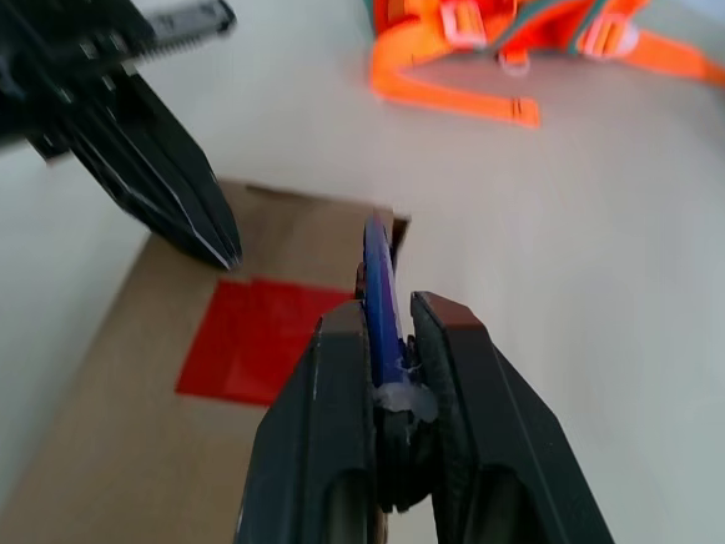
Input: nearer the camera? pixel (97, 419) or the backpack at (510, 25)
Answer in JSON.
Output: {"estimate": "pixel (97, 419)"}
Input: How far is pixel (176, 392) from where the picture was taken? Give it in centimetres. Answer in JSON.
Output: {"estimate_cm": 14.2}
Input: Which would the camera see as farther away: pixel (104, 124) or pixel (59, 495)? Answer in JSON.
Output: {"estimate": "pixel (104, 124)"}
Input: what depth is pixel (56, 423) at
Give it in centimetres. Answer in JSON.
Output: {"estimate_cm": 13.4}
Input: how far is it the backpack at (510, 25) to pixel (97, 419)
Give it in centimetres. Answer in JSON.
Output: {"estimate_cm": 34.2}
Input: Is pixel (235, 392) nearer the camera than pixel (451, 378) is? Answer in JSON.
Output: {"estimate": false}
